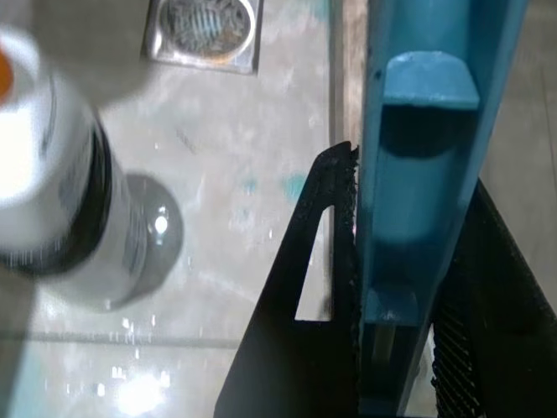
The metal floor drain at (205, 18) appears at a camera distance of 19.0in.
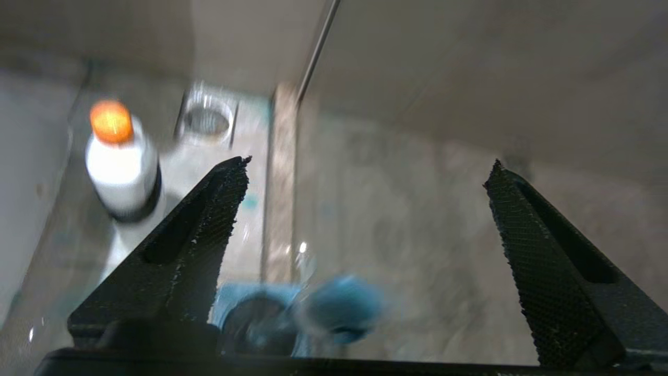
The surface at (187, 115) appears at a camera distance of 24.8in.
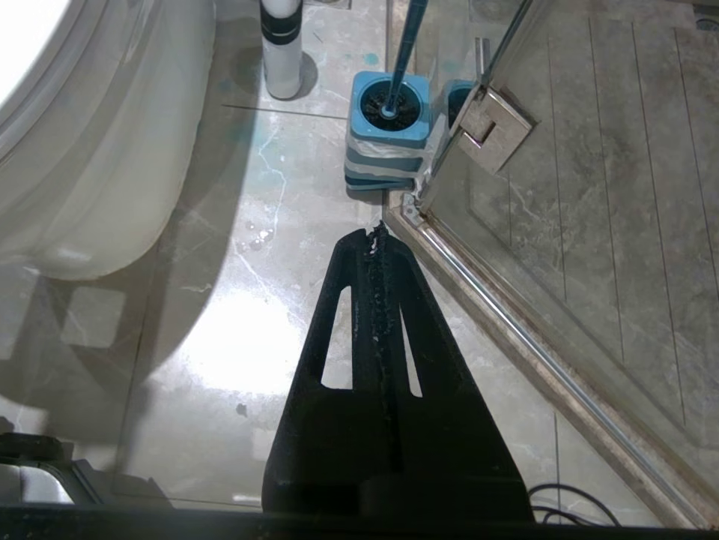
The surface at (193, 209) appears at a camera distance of 28.4in.
